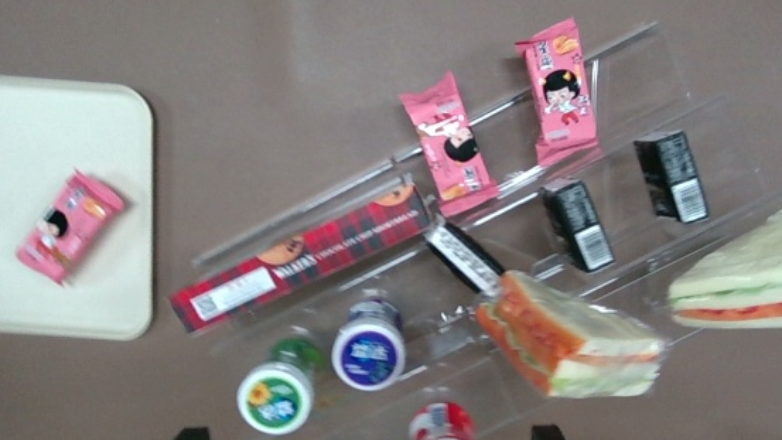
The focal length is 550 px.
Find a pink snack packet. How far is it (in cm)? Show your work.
Pixel: (465, 186)
Endpoints: (426, 91), (473, 207)
Size in pixels = √((473 − 426)² + (207 − 91)²) = 125 px
True size ≈ 11.6 cm
Distance from the camera = focal length × true size / size in pixels = 550 × 11.6 / 125 = 51.0 cm
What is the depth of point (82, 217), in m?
0.541
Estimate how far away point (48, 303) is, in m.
0.587
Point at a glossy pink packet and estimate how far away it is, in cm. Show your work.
Pixel: (553, 53)
Endpoints: (545, 29), (569, 155)
Size in pixels = √((569 − 545)² + (155 − 29)²) = 128 px
True size ≈ 11.8 cm
Distance from the camera = focal length × true size / size in pixels = 550 × 11.8 / 128 = 50.7 cm
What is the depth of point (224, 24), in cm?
54.8
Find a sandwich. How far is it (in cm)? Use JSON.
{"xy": [576, 348], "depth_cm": 32.9}
